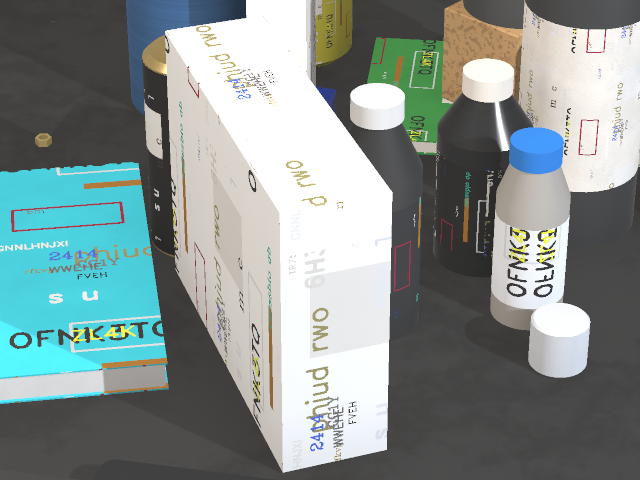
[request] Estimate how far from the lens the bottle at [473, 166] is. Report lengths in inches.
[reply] About 47.8 in.
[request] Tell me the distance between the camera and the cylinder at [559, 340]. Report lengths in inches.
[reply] About 45.4 in.
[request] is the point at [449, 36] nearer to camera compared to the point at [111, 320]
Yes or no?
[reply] No.
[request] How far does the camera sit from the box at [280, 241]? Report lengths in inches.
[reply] About 40.1 in.
